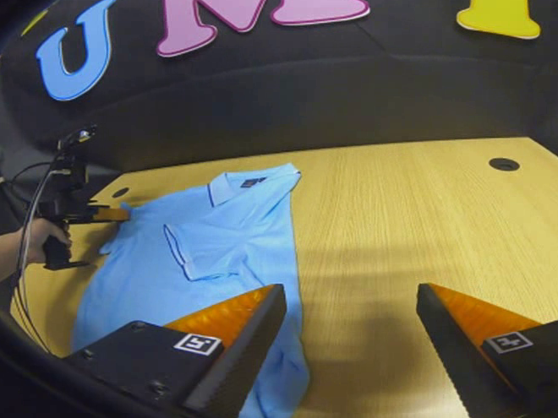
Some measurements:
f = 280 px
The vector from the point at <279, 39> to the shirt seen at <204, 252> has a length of 40.3 centimetres.
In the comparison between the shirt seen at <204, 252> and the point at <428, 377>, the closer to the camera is the point at <428, 377>.
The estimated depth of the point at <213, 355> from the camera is 8.0 centimetres.
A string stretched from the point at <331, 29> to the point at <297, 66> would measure 9.9 centimetres.
